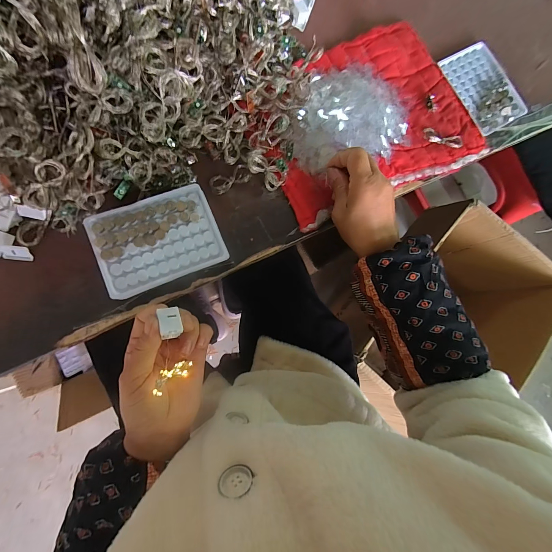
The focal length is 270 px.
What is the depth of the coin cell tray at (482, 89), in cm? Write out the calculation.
Opposite edges: (460, 50), (508, 125)
Actual size ~ 13.3 cm
Size in pixels = sqrt((508 - 460)**2 + (125 - 50)**2) = 89 px
Distance = focal length * actual size / size in pixels = 270 * 13.3 / 89 = 40.3 cm
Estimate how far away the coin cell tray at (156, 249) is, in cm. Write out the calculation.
Opposite edges: (97, 262), (215, 220)
Actual size ~ 14.5 cm
Size in pixels = sqrt((215 - 97)**2 + (262 - 220)**2) = 125 px
Distance = focal length * actual size / size in pixels = 270 * 14.5 / 125 = 31.3 cm
